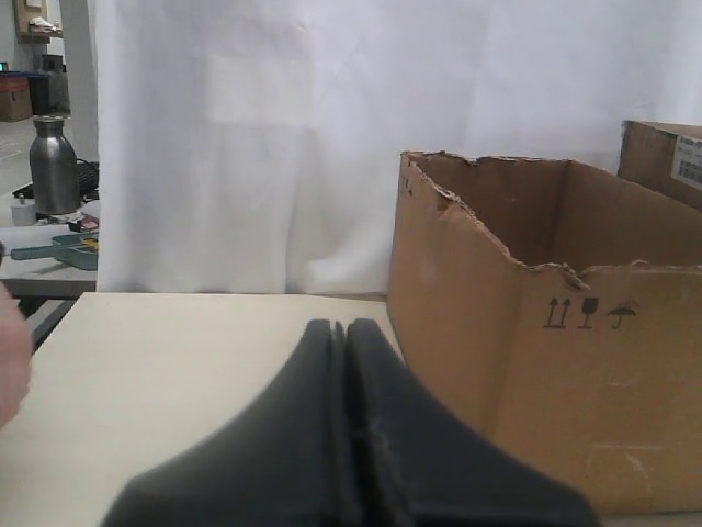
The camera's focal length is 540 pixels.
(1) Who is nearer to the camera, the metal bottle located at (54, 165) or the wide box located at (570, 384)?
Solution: The wide box, by the look of it.
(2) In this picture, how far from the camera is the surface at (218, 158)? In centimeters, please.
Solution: 61.1 centimeters.
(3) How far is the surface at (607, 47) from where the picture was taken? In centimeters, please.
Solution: That's 60.5 centimeters.
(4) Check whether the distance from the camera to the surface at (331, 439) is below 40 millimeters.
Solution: no
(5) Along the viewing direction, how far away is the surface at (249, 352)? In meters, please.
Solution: 0.557 meters.
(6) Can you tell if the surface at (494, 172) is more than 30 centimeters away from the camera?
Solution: yes
